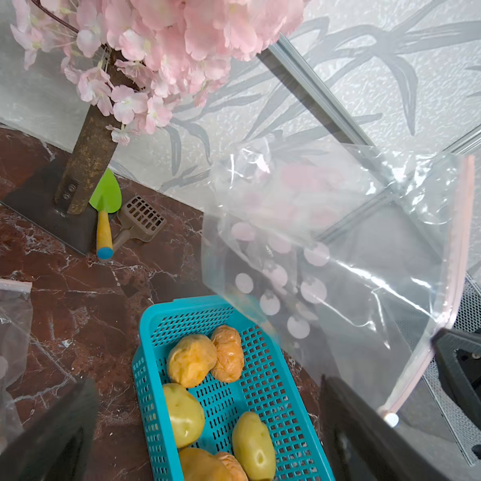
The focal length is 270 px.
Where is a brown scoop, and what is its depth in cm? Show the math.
Location: (142, 221)
Edge pixels: (117, 215), (147, 241)
Size in the image = sqrt((147 - 117)^2 + (241 - 215)^2) = 40 px
Actual size: about 7.7 cm
Depth = focal length * actual size / size in the image = 270 * 7.7 / 40 = 52.0 cm
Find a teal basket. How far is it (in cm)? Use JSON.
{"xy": [265, 393], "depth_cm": 47.2}
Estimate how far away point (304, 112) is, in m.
0.613
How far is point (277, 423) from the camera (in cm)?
45.2
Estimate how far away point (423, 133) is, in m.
0.714
